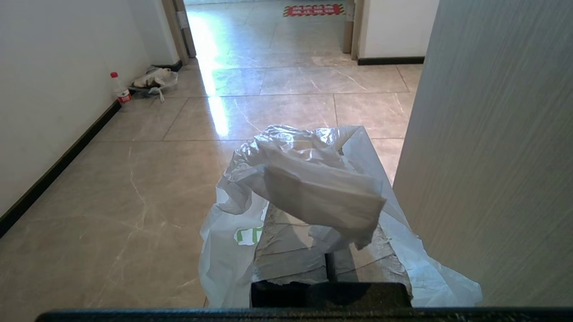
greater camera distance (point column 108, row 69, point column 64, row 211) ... Point column 108, row 69
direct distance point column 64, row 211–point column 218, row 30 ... 2.05 m
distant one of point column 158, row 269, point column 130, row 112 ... Point column 130, row 112
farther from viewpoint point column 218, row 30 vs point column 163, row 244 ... Point column 218, row 30
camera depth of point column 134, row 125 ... 1.45 m
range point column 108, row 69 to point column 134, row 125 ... 0.36 m
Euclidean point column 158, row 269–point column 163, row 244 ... 0.09 m
